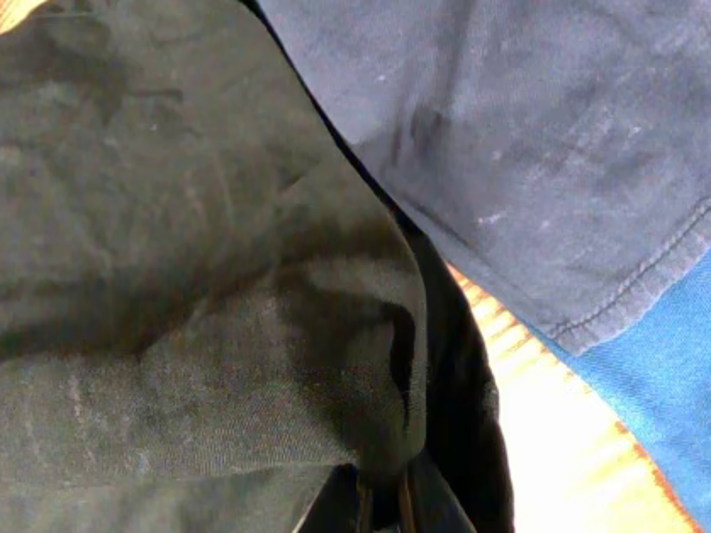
The segment joining the blue garment located at [623, 129] and the black fabric located at [112, 265] has a length of 8 inches.
In this image, the depth of the blue garment located at [623, 129] is roughly 6 inches.
Along the camera's viewing axis, the spot at [95, 97] is 9 inches out.
The spot at [426, 501] has a depth from the camera of 3 inches.
From the lens, the spot at [708, 455] is about 8 inches away.
The distance from the camera to the spot at [190, 9] comes out to 8 inches.
